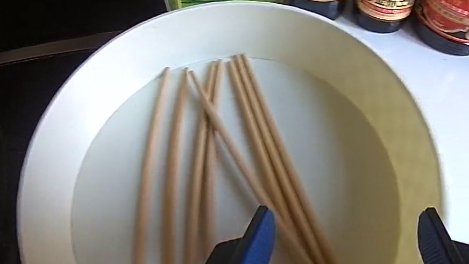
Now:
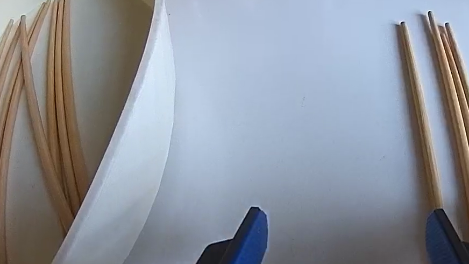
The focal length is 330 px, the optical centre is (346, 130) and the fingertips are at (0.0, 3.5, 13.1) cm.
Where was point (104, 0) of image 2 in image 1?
[298, 79]
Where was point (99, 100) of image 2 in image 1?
[325, 179]
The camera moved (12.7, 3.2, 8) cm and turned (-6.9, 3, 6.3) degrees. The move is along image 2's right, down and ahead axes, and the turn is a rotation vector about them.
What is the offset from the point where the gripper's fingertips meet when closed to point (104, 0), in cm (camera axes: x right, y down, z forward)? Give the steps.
Same point in image 1: (298, 79)
Lens distortion: too large to triangulate
Depth by eye ≈ 19.1 cm
Right of the camera ≈ -18.9 cm
Down from the camera ≈ -10.1 cm
Offset = (right, down, depth) - fingertips = (-18.9, -10.1, 19.1) - (0.0, 3.5, 13.1) = (-18.9, -13.6, 6.0) cm
Would closing now pinch that exact spot? no
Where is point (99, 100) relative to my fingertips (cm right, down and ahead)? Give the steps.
Same point in image 1: (325, 179)
Lens distortion: too large to triangulate
Depth by eye ≈ 15.8 cm
Right of the camera ≈ -15.0 cm
Down from the camera ≈ -1.8 cm
Offset = (right, down, depth) - fingertips = (-15.0, -1.8, 15.8) - (0.0, 3.5, 13.1) = (-15.0, -5.3, 2.7) cm
Would closing now pinch that exact spot? no
